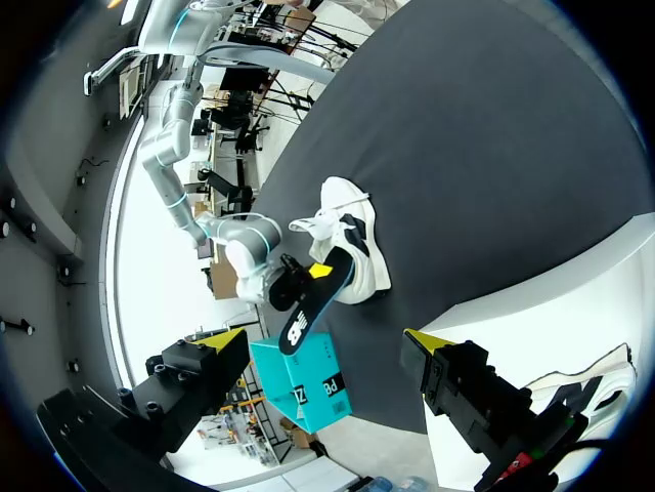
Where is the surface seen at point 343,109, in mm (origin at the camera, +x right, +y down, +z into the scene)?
(48, -381, 489)

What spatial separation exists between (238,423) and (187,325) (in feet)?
5.71

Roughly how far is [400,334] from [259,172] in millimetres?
3368

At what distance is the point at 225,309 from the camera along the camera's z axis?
300.4 centimetres

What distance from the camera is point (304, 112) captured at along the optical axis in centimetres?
205.6

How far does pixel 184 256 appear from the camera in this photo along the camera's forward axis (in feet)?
9.46

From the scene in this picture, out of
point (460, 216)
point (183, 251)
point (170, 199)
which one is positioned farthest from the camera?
point (183, 251)

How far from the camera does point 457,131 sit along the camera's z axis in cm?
27.1

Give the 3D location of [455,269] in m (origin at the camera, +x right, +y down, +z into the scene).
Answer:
(0.213, 0.029, 0.307)

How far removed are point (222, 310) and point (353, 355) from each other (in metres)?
3.02

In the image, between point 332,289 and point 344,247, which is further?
point 344,247

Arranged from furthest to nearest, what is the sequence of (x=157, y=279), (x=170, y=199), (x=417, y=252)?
(x=157, y=279) > (x=170, y=199) > (x=417, y=252)

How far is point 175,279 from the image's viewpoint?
2.70 meters

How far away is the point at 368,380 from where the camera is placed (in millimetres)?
480

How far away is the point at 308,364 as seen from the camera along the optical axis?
1.758ft

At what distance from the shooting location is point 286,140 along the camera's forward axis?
7.927 ft

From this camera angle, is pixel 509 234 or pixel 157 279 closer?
pixel 509 234

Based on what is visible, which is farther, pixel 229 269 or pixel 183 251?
pixel 183 251

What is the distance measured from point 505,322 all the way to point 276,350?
2.991 feet

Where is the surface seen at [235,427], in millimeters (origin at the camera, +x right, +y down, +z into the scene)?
(-1389, 2732, 2297)

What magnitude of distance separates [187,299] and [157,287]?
547 millimetres

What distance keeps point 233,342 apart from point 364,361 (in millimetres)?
490

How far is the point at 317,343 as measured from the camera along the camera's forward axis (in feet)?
1.89
